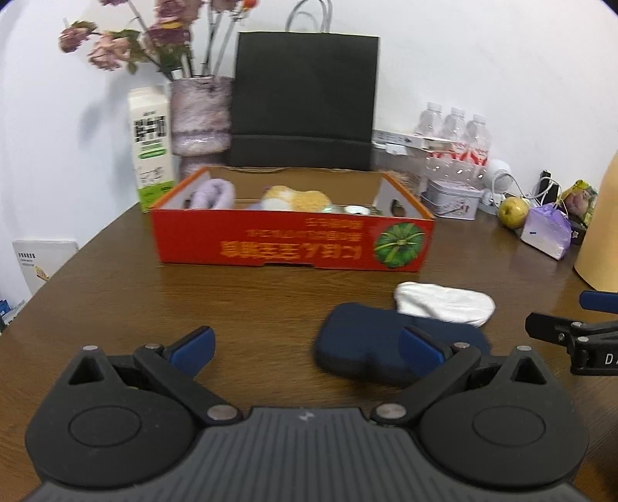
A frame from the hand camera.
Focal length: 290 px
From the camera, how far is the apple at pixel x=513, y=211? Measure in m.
I'd estimate 0.473 meters.
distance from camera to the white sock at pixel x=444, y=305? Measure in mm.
Somewhere near 250 millimeters.
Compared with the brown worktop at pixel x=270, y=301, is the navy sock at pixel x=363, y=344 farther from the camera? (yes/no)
No.
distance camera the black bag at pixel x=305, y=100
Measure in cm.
About 44.6 centimeters.
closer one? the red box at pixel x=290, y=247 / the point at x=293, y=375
That would be the point at x=293, y=375.
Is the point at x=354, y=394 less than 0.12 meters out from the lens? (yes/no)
No.
